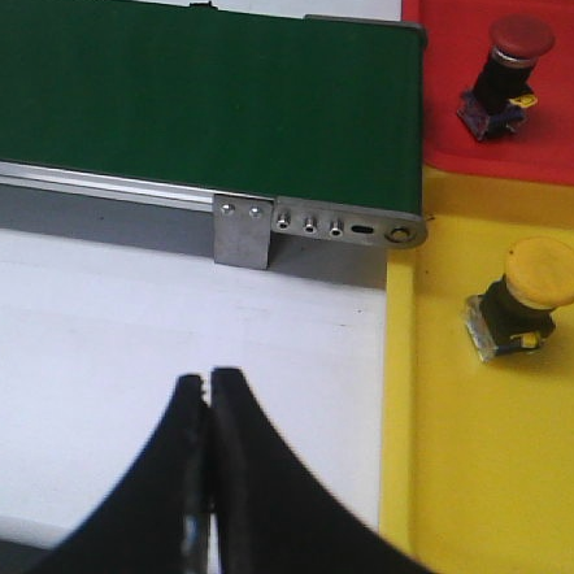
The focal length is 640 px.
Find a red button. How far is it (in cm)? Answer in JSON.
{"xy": [521, 35], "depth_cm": 39.4}
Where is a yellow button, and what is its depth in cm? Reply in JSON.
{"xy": [547, 274], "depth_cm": 30.3}
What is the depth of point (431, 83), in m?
0.485
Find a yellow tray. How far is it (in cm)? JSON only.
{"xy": [503, 479], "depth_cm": 32.5}
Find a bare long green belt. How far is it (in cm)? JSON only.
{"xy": [275, 125], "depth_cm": 37.1}
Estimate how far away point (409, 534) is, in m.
0.294
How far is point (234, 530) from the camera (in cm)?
7.3
